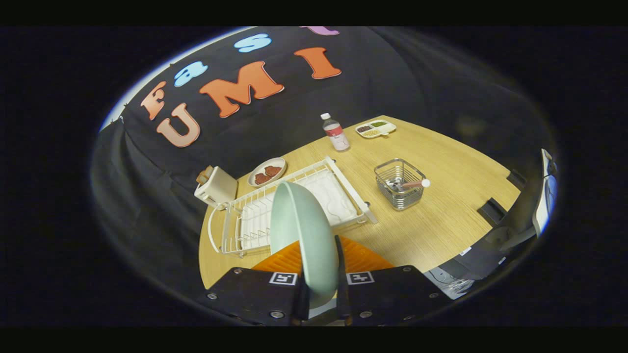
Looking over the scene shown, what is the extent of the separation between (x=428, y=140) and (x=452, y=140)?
8.9 cm

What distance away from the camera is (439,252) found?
0.703 feet

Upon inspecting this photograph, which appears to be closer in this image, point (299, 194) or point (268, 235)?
point (299, 194)

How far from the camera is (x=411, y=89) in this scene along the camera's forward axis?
0.608 meters

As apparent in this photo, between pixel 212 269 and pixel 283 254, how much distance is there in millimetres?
492

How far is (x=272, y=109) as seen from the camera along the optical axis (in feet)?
2.017

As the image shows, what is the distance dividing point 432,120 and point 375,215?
2.958 ft

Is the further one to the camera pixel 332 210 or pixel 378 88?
pixel 378 88

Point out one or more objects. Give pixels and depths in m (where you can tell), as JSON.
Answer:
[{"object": "white dish rack", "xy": [230, 225]}, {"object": "bottle", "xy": [334, 132], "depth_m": 0.506}, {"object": "wire basket", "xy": [400, 189]}, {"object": "pale green plate", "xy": [300, 230]}, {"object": "toaster", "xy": [215, 187], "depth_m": 0.527}, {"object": "divided snack tray", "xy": [376, 128], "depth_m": 0.576}]

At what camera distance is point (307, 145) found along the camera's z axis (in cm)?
74.2

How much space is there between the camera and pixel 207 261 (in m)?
0.398

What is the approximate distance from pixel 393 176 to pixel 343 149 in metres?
0.266

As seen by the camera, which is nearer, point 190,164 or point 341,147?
point 341,147

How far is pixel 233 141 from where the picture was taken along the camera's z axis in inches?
26.59

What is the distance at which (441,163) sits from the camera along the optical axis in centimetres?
33.4

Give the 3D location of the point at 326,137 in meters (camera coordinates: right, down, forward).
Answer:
(0.038, -0.249, 0.739)

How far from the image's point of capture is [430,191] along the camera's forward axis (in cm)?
31.0

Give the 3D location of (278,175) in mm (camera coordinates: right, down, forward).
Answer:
(-148, -31, 589)
